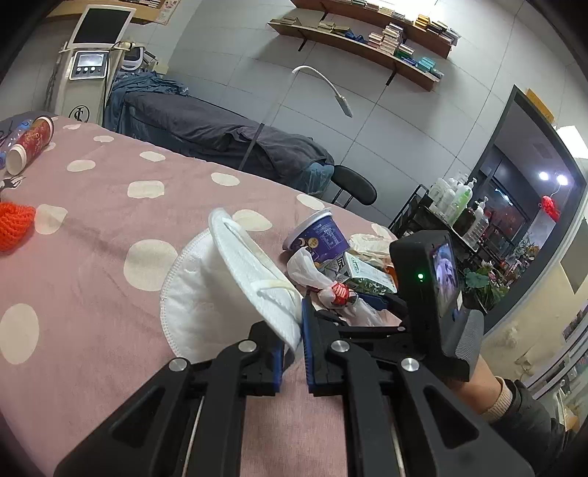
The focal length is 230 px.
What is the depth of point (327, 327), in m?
0.10
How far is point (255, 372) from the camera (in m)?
0.07
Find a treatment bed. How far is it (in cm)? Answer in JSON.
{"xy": [221, 128], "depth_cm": 81.8}
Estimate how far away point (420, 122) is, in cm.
104.7
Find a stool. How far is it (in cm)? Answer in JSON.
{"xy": [353, 184], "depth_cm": 122.9}
